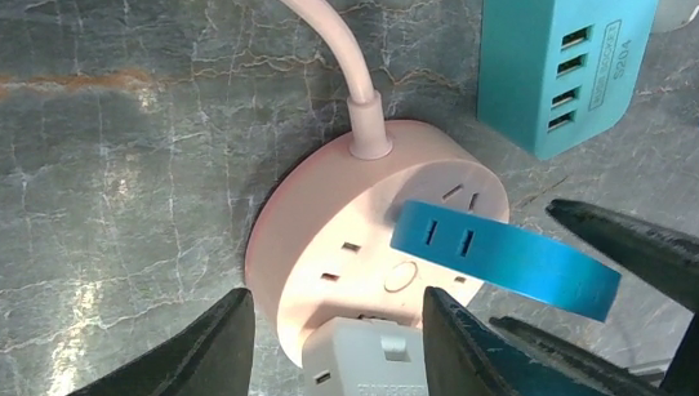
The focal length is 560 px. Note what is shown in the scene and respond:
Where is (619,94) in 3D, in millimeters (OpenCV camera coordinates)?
(98, -37, 206)

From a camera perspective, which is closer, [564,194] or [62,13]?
[62,13]

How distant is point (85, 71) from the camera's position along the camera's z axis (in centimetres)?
13.8

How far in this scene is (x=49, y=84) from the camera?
13.5 centimetres

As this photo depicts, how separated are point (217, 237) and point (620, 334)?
40.3 centimetres

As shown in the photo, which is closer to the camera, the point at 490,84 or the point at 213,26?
the point at 213,26

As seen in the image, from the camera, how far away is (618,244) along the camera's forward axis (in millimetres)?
158

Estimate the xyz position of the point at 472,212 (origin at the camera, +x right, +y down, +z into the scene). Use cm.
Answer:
(4.3, 0.5, 19.7)

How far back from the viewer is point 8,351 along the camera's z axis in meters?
0.170

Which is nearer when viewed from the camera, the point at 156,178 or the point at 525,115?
the point at 156,178

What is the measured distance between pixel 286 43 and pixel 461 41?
6.6cm

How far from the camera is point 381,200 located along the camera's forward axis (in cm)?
17.4

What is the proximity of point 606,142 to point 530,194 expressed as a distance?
0.049 m

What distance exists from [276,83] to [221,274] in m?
0.073

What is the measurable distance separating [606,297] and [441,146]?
6.9 cm

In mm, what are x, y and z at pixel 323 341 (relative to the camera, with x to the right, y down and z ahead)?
(-9, 47, 181)

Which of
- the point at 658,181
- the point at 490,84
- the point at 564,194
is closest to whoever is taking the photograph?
the point at 490,84

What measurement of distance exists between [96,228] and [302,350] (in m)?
0.079

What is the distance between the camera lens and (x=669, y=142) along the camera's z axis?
31.5cm

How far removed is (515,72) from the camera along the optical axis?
7.45 inches

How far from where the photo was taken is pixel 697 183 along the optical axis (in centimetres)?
36.8

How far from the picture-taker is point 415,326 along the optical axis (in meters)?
0.216

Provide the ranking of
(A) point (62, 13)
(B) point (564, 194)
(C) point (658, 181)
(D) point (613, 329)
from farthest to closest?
(D) point (613, 329) → (C) point (658, 181) → (B) point (564, 194) → (A) point (62, 13)
